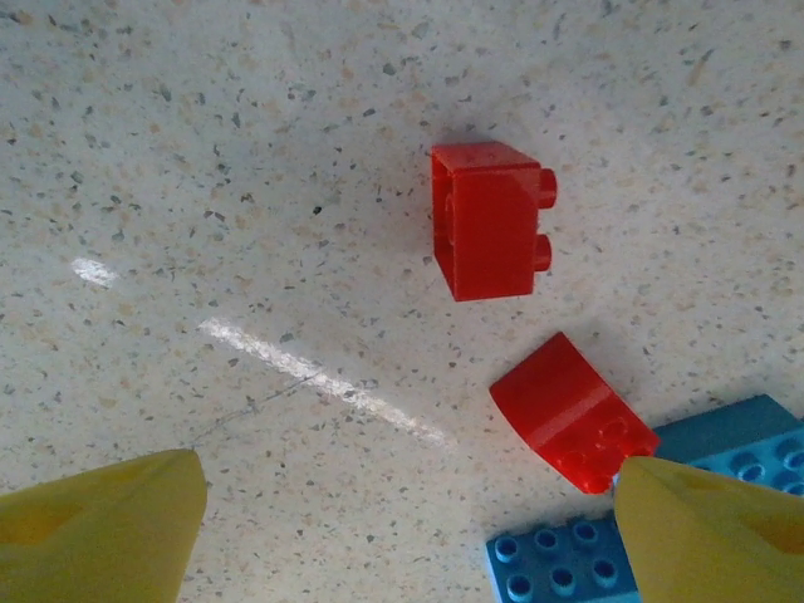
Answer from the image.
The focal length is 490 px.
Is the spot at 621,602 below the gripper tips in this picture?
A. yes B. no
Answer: A. yes
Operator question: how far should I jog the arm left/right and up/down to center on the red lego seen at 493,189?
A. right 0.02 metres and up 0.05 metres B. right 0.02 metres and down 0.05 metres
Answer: A. right 0.02 metres and up 0.05 metres
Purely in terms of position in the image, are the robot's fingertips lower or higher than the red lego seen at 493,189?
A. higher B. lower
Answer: B. lower
